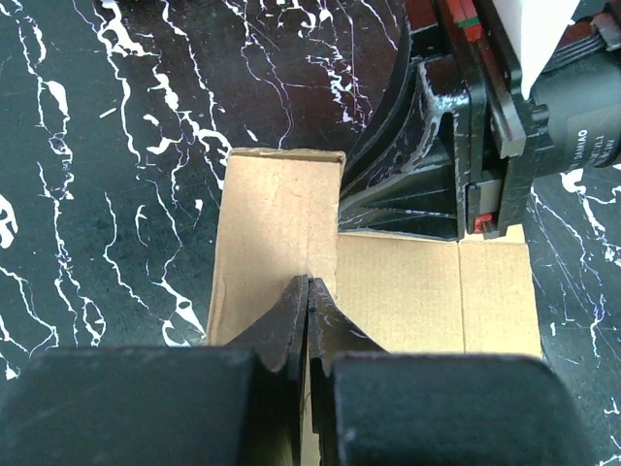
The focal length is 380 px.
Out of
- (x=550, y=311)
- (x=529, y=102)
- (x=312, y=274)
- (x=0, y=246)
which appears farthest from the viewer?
(x=550, y=311)

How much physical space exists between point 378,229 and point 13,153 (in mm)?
241

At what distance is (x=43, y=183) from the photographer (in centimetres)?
24.4

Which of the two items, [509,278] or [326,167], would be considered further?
[509,278]

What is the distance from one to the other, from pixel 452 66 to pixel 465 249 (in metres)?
0.156

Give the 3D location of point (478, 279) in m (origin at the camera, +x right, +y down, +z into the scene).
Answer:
(0.110, 0.028, 0.249)

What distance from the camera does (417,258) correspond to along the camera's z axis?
24.8 centimetres

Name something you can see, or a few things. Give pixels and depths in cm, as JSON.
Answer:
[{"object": "box", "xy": [277, 223], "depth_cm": 15.7}]

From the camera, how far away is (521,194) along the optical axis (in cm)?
15.1

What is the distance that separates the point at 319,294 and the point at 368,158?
3.65 inches

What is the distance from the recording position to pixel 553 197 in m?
0.270

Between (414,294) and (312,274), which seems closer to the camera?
(312,274)

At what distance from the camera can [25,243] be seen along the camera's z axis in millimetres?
238

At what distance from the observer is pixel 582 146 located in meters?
0.138

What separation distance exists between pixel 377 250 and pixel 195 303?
0.399ft

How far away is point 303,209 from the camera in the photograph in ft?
0.522

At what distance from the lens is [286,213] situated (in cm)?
15.8

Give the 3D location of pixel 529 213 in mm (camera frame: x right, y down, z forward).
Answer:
(154, -17, 267)
